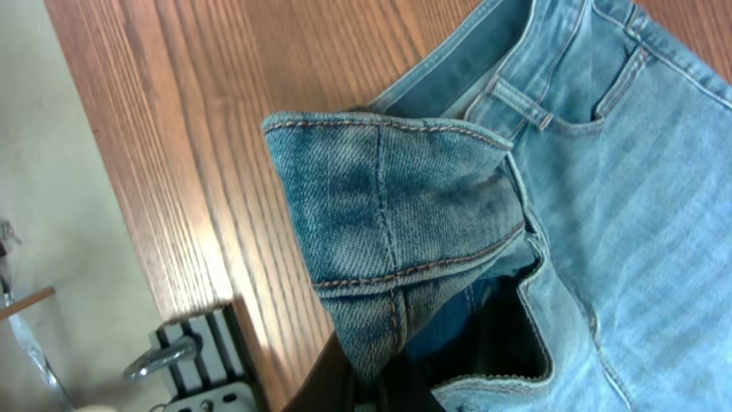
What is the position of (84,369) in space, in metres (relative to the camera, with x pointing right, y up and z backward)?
(-0.963, -0.552, -1.254)

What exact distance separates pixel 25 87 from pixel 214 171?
54.79 inches

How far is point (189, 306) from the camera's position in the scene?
296 mm

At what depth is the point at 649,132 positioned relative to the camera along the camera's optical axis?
0.285 m

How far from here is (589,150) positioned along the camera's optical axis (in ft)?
0.938

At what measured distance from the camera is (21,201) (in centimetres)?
122.5

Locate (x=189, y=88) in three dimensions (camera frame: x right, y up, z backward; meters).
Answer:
(-0.138, 0.092, -0.288)

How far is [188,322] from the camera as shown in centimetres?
27.7

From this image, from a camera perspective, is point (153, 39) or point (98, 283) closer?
point (153, 39)

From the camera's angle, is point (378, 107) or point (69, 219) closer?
point (378, 107)

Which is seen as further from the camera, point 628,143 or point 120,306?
point 120,306

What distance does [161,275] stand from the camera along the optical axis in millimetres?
295

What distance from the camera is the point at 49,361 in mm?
1254

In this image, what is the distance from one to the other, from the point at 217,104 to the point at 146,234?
117 mm

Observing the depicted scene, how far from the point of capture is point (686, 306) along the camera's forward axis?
288mm

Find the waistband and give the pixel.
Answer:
[389, 229]

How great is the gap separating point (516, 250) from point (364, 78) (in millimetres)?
171

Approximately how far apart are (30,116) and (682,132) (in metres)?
1.648
